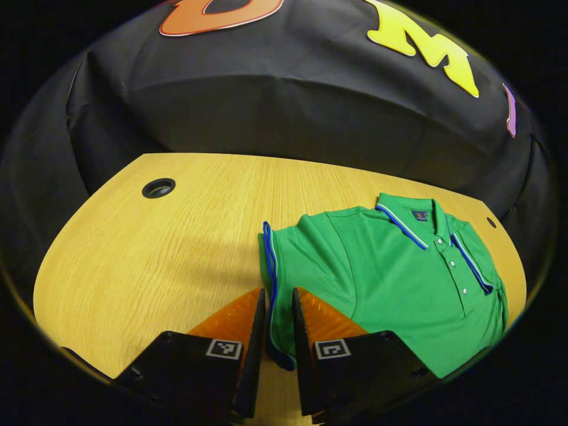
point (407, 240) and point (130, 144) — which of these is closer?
point (407, 240)

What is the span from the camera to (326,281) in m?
0.152

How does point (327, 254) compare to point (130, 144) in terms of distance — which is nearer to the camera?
point (327, 254)

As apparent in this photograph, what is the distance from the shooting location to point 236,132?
314mm

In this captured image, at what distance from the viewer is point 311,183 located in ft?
0.924

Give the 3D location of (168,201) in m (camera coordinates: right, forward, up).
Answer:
(-0.143, 0.205, 0.017)

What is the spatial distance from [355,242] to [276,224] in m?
0.088

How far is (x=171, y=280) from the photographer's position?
0.415 feet

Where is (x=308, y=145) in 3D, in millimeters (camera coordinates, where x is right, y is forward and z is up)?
(46, 335, 145)

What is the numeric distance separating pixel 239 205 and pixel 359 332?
188mm

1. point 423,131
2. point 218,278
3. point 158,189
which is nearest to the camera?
point 218,278

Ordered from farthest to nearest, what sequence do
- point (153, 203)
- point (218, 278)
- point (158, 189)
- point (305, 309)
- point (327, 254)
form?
point (158, 189)
point (153, 203)
point (327, 254)
point (218, 278)
point (305, 309)

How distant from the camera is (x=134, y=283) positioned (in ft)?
0.372

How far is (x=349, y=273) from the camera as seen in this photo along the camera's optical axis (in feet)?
0.522

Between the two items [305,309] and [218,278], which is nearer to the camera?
[305,309]

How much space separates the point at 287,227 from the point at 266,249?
0.043 metres

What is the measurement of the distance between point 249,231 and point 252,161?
187 mm

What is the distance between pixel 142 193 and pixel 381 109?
0.421 meters

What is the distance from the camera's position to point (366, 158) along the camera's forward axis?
346 millimetres

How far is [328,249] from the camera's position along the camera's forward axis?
176mm

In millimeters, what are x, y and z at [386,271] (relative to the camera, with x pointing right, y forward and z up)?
(105, 165, -67)

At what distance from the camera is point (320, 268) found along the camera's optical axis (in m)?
0.163

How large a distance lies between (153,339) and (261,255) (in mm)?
126
